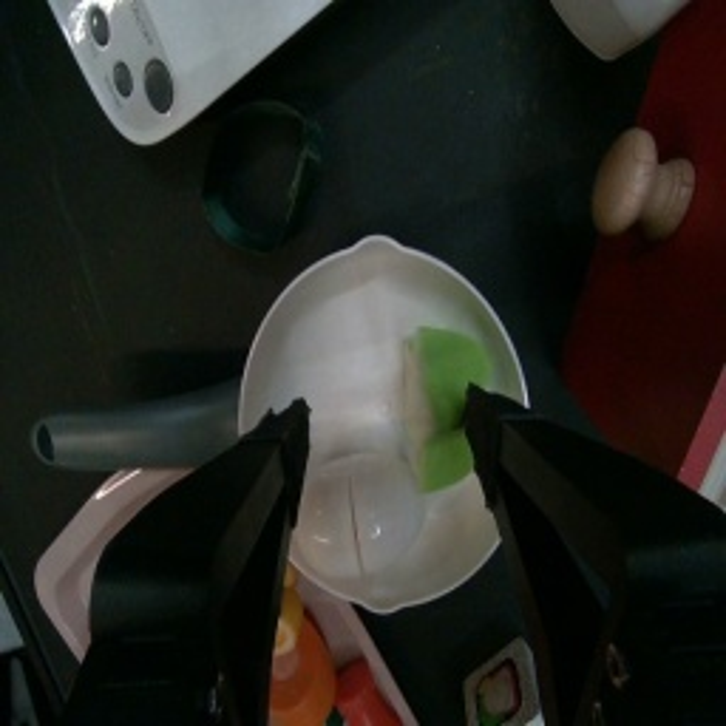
Order pixel (x=236, y=364) and pixel (x=344, y=330) by distance to the camera: which is closest?
Answer:
pixel (x=344, y=330)
Tell me the distance from the camera to pixel (x=338, y=384). Report lengths in millimeters.
Answer:
189
How far into the scene is pixel (x=324, y=381), counting from the camera? Report lengths in millimeters.
Answer:
189
Distance of pixel (x=353, y=540) from the lens? Report lengths in millimeters.
Answer:
195
Distance of pixel (x=432, y=304) from the lens? Report lengths in millimeters.
Answer:
177
Is pixel (x=418, y=273) less than 100 millimetres from the camera? Write 1 for yes and 0 for no.
Answer:
0
